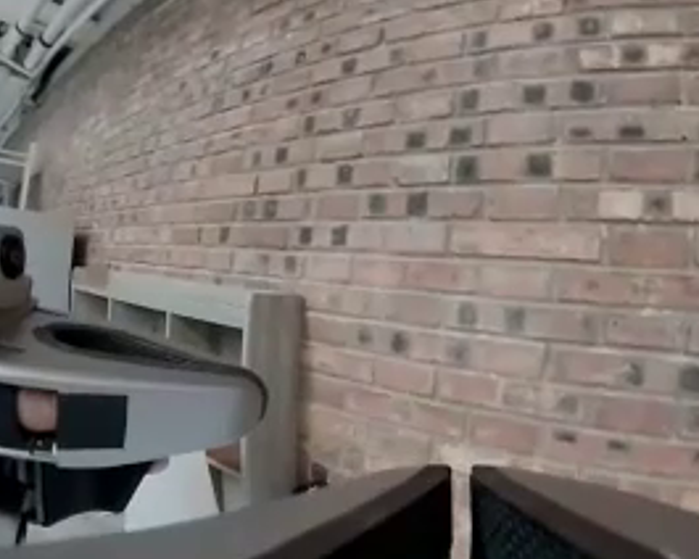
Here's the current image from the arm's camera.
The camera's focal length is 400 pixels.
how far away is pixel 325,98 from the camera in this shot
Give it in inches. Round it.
Close to 32 inches.
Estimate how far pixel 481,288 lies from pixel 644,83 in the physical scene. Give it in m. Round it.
Around 0.40 meters, point to point.
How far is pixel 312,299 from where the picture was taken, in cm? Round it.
That's 79 centimeters.
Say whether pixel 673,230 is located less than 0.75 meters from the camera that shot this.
yep
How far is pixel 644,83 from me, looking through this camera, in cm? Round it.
I'd say 44 centimeters.
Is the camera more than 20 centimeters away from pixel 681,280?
yep
